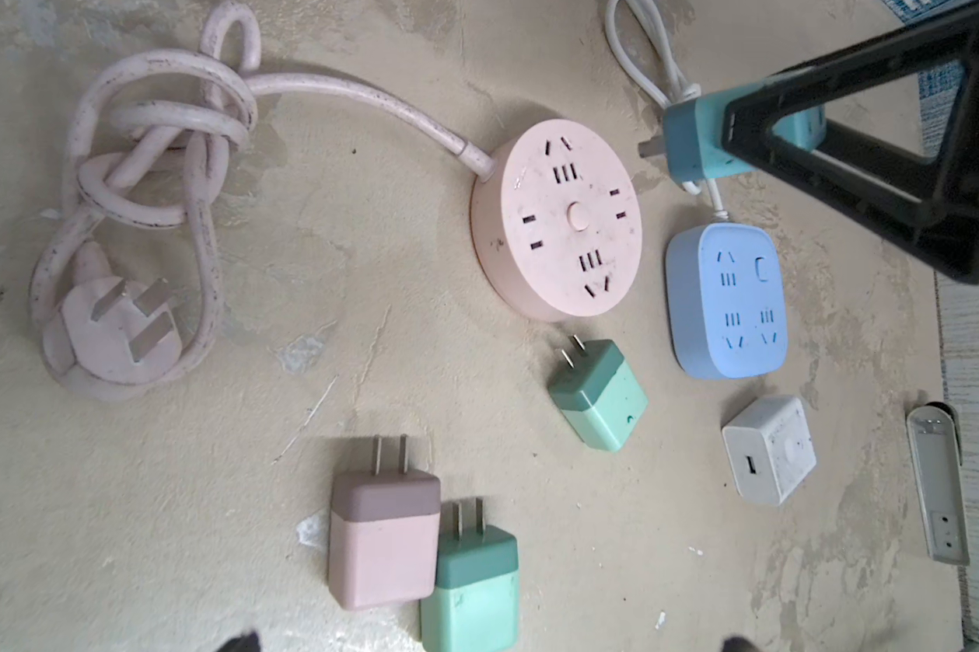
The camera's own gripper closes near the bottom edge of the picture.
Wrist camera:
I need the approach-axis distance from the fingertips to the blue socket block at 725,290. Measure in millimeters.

The approach-axis offset between the TCP and the blue socket block at 725,290 is 250 millimeters.

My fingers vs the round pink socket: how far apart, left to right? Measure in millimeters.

The side offset from the fingertips to the round pink socket works out to 36 millimeters right.

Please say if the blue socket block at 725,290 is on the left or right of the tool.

Relative to my fingers, the blue socket block at 725,290 is on my right.

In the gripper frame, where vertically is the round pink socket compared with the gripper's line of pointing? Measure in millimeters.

Relative to where the jaws point in the wrist view, the round pink socket is 10 millimeters up.

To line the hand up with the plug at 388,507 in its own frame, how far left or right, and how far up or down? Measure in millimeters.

The sideways and vertical offset from the gripper's axis to the plug at 388,507 is 39 millimeters left and 71 millimeters down.

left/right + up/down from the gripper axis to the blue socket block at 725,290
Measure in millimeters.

To line the gripper up with the blue socket block at 725,290 in its own frame, it should move 158 millimeters right and 54 millimeters down.

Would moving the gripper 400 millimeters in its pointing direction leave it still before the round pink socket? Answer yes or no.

no

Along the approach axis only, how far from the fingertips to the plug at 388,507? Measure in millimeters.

Measured along the approach axis, the fingertips are short of the plug at 388,507 by 93 millimeters.

